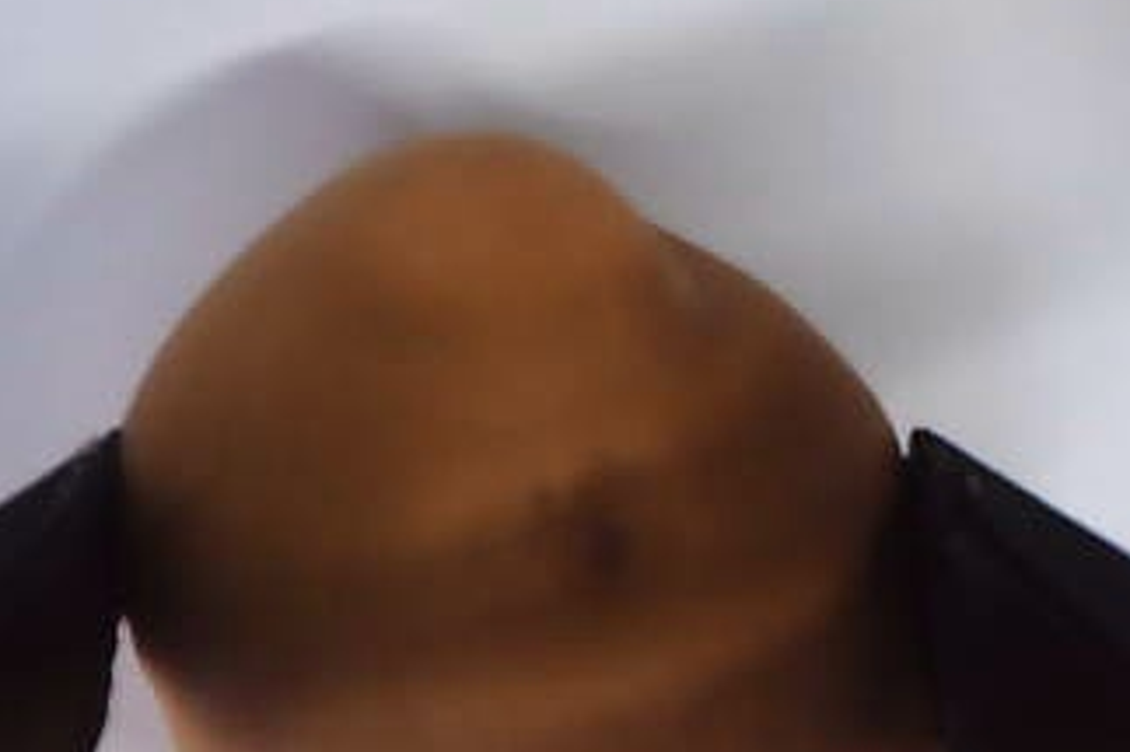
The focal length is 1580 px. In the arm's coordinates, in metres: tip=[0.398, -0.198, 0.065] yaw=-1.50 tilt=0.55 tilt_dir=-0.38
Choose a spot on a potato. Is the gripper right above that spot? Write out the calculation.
Potato: at (544, 557)
Going straight down, the gripper lands at: (514, 491)
Offset right in the picture ≈ -0.003 m
Offset up in the picture ≈ -0.003 m
Picture right, in the arm's axes = (cos(yaw), sin(yaw)) = (cos(-1.50), sin(-1.50)) = (0.071, -0.997)
Picture up, in the arm's axes = (-sin(yaw), cos(yaw)) = (0.997, 0.071)
Move = offset right × picture right + offset up × picture up = -0.003 × (0.071, -0.997) + (-0.003) × (0.997, 0.071) = (-0.003, 0.003) m
New position = tip + move = (0.398, -0.198) + (-0.003, 0.003) = (0.395, -0.195) m
Length of the move = √((-0.003)² + 0.003²) = 0.004 m
Lined up (within 0.02 m)? 0.004 < 0.02, so yes
